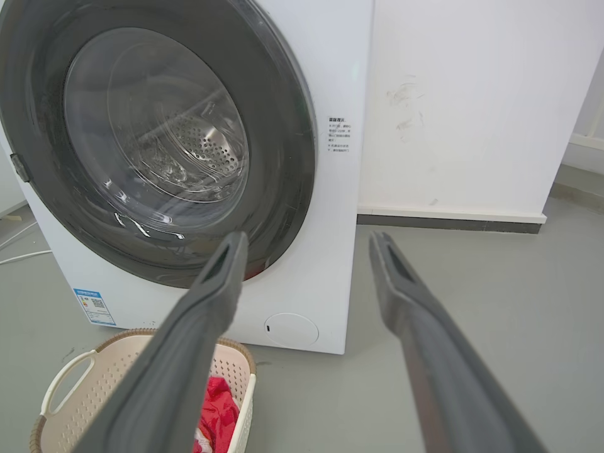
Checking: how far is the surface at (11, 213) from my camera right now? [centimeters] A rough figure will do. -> 130 cm
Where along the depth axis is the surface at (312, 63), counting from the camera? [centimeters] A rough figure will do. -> 38 cm
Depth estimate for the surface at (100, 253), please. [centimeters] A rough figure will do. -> 55 cm
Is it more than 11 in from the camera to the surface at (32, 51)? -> Yes
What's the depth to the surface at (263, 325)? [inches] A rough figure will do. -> 26 in
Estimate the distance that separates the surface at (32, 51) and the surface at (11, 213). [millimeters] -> 1278 mm
